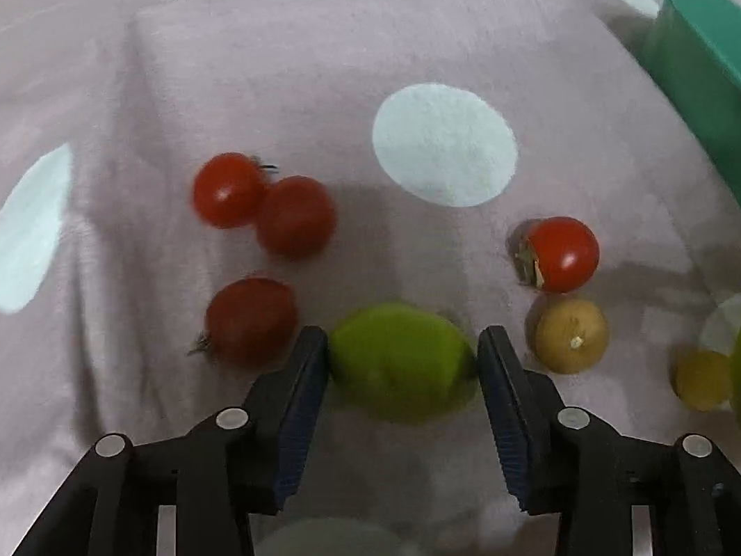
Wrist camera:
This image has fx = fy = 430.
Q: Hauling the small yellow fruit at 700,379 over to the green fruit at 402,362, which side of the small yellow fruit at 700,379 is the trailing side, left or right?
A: right
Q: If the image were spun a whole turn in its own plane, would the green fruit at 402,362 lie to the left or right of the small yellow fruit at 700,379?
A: left
